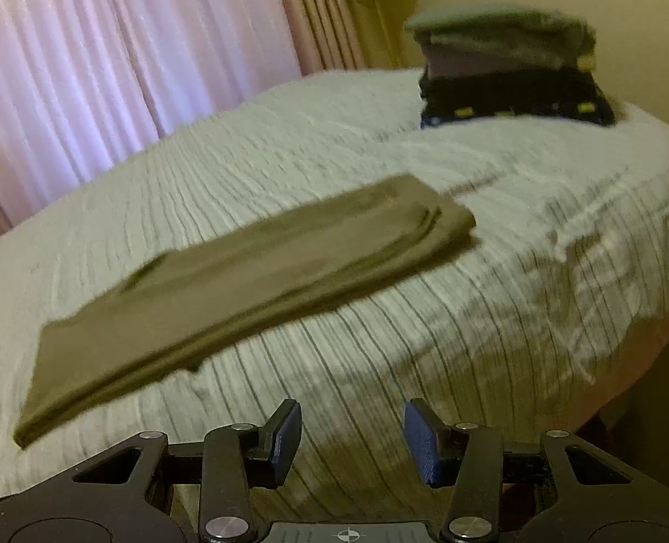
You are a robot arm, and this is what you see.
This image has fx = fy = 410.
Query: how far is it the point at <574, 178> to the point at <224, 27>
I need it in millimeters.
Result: 1983 millimeters.
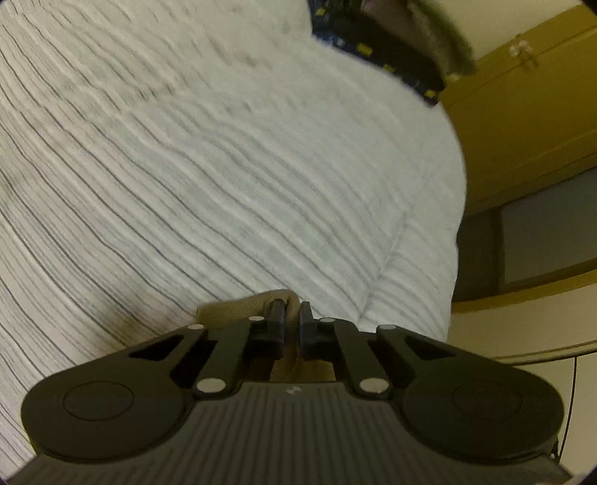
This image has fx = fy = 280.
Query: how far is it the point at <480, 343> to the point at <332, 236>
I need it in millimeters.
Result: 1431 millimeters.
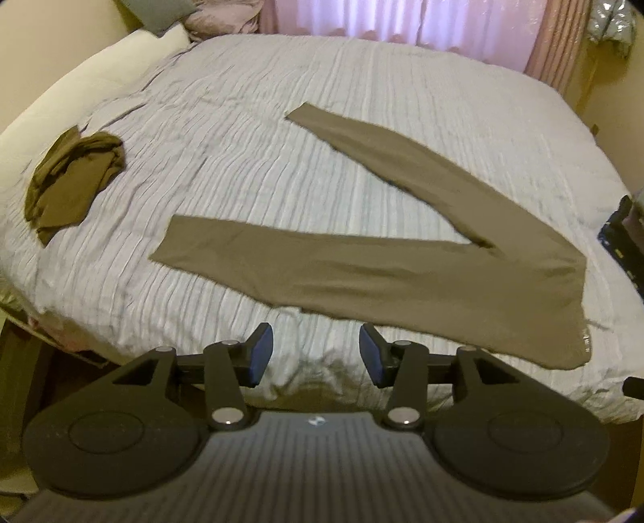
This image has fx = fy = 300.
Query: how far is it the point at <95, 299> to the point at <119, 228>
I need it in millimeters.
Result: 159 millimeters.
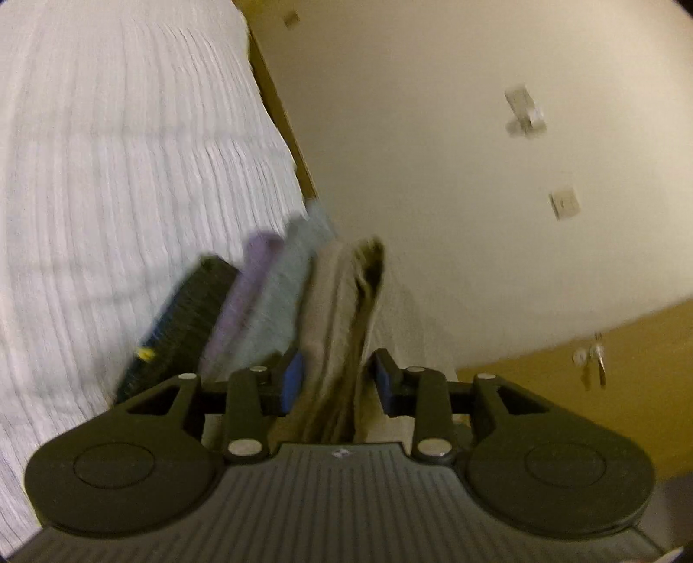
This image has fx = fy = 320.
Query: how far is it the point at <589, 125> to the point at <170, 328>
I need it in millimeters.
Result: 1247 millimeters.
